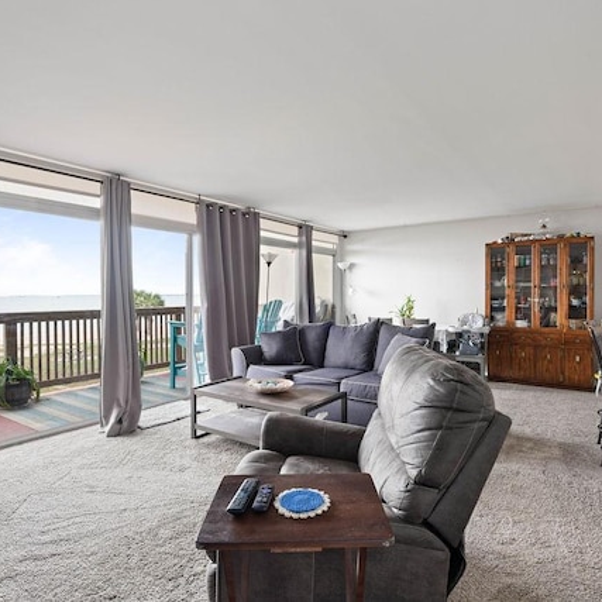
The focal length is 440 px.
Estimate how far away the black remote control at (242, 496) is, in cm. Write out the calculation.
Edges: (254, 477), (233, 515)
Actual size across the view ≈ 12.4 cm
Size in the image = √((254 - 233)² + (515 - 477)²) = 43 px
Distance from the camera = focal length × actual size / size in the image = 440 × 12.4 / 43 = 126.9 cm
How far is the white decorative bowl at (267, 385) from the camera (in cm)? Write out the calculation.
Edges: (247, 385), (294, 383)
Actual size across the view ≈ 36.7 cm
Size in the image = √((294 - 247)² + (385 - 383)²) = 47 px
Distance from the camera = focal length × actual size / size in the image = 440 × 36.7 / 47 = 343.6 cm
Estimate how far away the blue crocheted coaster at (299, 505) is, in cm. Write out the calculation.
Edges: (274, 503), (331, 503)
Actual size across the view ≈ 16.3 cm
Size in the image = 331 - 274 = 57 px
Distance from the camera = focal length × actual size / size in the image = 440 × 16.3 / 57 = 125.8 cm
